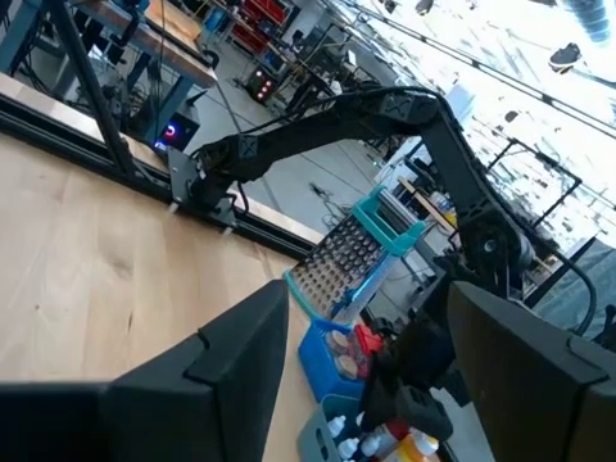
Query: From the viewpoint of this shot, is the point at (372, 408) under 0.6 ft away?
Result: No.
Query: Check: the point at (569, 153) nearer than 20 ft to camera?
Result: Yes.
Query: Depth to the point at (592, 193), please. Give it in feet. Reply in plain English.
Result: 13.6 ft from the camera.
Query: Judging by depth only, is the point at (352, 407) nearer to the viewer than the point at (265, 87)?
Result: Yes.
